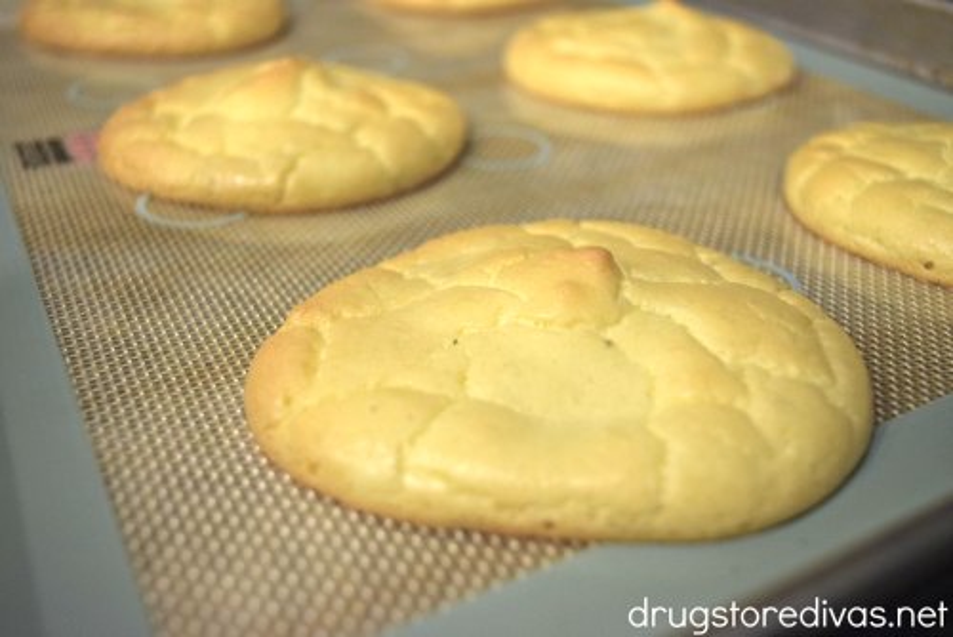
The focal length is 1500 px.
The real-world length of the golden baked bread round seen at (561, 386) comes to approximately 100 mm.
